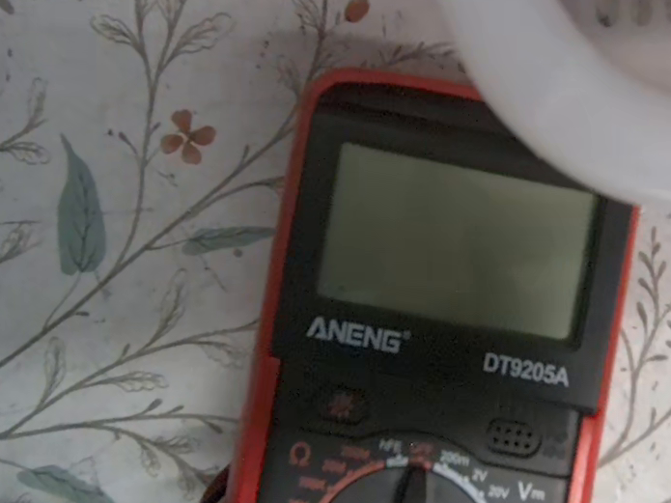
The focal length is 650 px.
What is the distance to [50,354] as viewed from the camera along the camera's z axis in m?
0.20

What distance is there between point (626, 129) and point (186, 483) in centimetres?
16.1

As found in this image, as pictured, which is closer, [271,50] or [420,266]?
[420,266]

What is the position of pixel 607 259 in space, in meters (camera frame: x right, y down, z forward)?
(0.065, 0.002, 0.146)

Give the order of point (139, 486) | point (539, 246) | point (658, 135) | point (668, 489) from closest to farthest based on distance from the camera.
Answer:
point (658, 135) < point (539, 246) < point (668, 489) < point (139, 486)

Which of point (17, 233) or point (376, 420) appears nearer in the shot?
point (376, 420)

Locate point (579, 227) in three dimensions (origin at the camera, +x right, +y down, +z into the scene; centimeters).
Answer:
(5.8, -0.5, 14.6)

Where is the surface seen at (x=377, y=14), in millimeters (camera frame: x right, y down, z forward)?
(13, -62, 180)

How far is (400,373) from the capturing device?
6.00 inches

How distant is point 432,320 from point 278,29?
0.09 m

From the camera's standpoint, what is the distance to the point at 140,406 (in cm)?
19.7

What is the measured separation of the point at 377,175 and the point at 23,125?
0.349ft

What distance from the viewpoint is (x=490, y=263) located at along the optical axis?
0.488 ft

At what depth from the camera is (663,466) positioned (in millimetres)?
175

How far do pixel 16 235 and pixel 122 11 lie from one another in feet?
0.21

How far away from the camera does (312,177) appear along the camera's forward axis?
0.503 ft

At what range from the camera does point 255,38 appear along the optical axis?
0.19 meters

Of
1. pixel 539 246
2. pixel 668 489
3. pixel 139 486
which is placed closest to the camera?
pixel 539 246

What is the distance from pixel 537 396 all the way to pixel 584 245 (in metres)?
0.04

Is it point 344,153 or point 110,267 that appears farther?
point 110,267

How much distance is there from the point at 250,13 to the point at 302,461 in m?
0.11

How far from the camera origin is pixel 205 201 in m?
0.19

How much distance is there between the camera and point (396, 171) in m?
0.15
